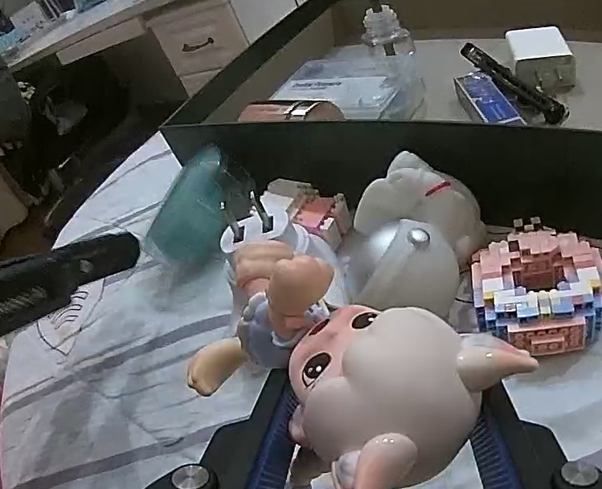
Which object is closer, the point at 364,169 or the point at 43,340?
the point at 364,169

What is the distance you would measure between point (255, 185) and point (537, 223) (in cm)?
15.3

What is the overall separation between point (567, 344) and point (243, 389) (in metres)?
0.13

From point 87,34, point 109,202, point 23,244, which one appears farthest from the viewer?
point 23,244

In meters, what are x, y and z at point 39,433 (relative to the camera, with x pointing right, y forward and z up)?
(-0.146, 0.229, -0.099)

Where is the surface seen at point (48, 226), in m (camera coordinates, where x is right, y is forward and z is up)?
(-1.135, 2.015, 0.088)

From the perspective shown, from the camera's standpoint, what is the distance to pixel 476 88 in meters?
0.27

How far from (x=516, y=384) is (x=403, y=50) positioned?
23.0cm

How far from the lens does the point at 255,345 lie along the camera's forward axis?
0.389 feet

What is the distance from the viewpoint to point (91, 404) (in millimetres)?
229

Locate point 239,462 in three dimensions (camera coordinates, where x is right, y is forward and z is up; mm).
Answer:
(-12, 82, -39)

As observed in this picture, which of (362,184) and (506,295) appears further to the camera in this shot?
(362,184)

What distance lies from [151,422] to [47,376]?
3.87 inches

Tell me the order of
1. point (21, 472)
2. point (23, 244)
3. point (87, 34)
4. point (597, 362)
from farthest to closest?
point (23, 244) > point (87, 34) > point (21, 472) > point (597, 362)

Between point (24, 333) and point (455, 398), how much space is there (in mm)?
311

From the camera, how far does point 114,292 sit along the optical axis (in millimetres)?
287

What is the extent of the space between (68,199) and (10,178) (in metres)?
0.45

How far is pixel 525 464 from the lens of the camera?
2.89 inches

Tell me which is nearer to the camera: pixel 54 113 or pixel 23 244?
pixel 54 113

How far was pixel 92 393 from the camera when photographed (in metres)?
0.23

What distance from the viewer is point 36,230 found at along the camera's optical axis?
2.15m

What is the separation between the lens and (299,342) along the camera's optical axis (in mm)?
107

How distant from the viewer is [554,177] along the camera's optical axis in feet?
0.57
